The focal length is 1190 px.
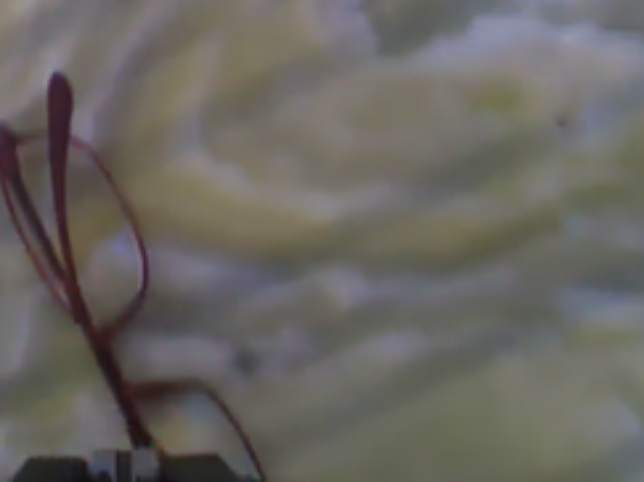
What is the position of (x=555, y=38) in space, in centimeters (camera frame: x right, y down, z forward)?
(5.8, -5.1, 31.0)

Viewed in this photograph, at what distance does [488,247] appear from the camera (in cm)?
31.3

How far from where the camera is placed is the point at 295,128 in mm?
304

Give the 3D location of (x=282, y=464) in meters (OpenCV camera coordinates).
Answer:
(-0.011, 0.057, 0.313)

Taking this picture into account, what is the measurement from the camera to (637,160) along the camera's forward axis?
31.5cm

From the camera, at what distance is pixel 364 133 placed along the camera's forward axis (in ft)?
1.006

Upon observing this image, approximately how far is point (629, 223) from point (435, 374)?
0.061 metres

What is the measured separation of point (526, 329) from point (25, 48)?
0.477ft

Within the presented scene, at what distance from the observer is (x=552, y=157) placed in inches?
12.31

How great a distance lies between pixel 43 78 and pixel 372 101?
0.084m

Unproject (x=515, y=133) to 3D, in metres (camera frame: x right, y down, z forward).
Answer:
(0.048, -0.027, 0.311)

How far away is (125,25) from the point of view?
0.973 ft

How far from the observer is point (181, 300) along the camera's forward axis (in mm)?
305

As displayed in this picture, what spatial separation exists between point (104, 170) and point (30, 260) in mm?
30

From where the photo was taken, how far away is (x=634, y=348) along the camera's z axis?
1.050 ft

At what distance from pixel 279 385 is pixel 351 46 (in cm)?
8.8

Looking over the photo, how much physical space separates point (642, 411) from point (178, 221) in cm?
12.6

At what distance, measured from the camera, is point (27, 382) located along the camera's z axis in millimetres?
303
